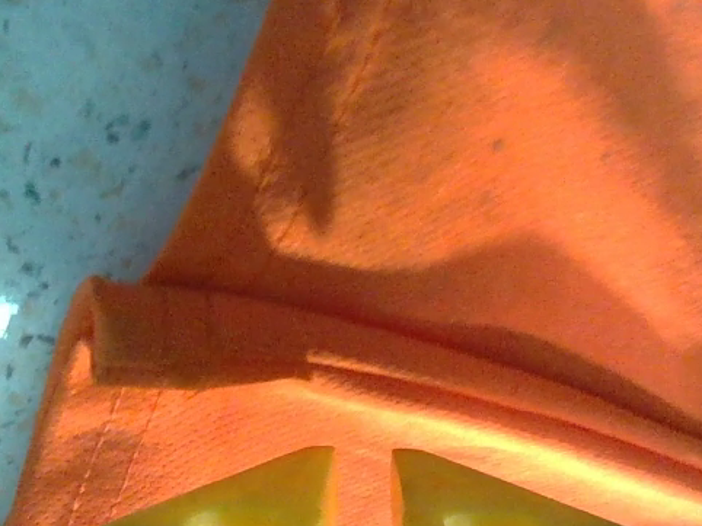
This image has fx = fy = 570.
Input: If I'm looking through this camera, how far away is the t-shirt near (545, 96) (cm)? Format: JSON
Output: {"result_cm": 9.7}
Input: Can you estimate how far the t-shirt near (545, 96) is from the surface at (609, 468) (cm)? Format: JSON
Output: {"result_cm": 8.4}
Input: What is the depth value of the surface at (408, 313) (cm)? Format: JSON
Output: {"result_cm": 10.5}
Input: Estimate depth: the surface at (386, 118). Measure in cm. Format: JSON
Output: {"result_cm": 8.9}
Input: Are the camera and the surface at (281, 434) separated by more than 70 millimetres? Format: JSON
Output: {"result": true}
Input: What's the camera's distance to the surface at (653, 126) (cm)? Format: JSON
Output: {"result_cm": 10.5}
